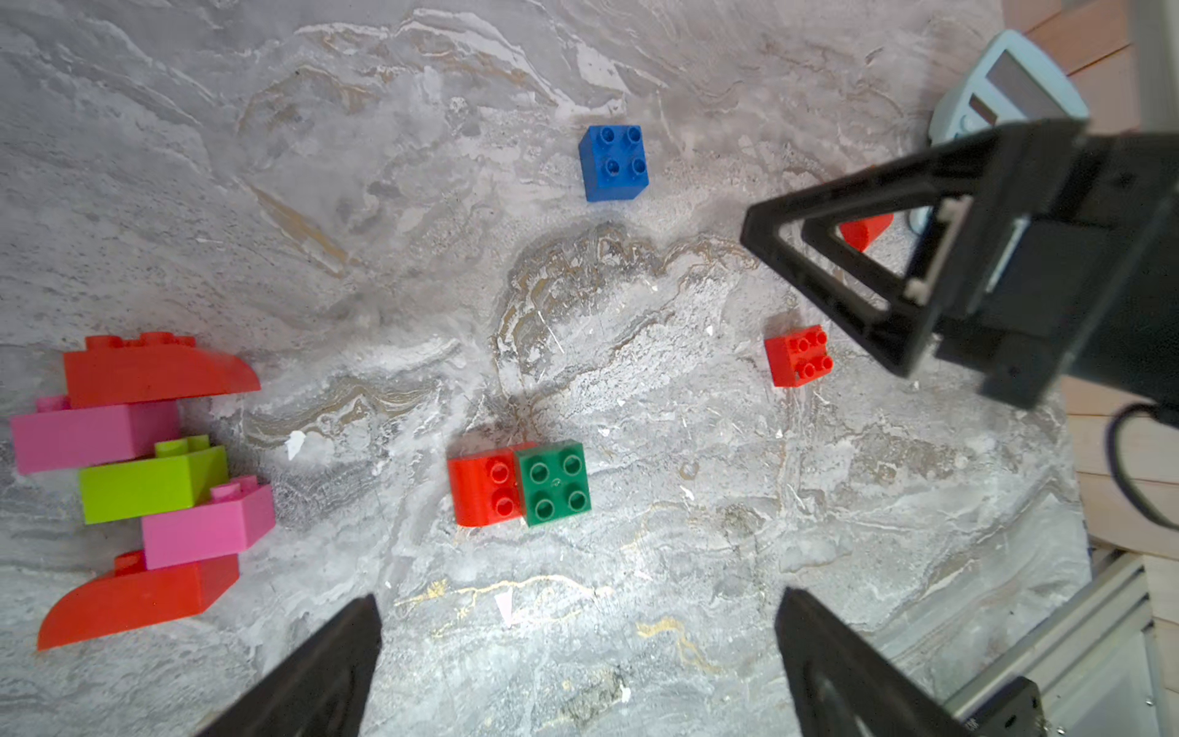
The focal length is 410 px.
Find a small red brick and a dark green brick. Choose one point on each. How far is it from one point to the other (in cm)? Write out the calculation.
Small red brick: pixel (799, 354), depth ≈ 26.7 cm
Dark green brick: pixel (554, 481), depth ≈ 19.6 cm
Offset across the image ≈ 16.6 cm
Depth offset = 26.7 - 19.6 = 7.1 cm
Straight-line distance = √(offset across the image² + depth offset²) = √(16.6² + 7.1²) = 18.1 cm
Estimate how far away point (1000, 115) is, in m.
0.324
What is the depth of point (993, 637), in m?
0.357
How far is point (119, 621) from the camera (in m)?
0.150
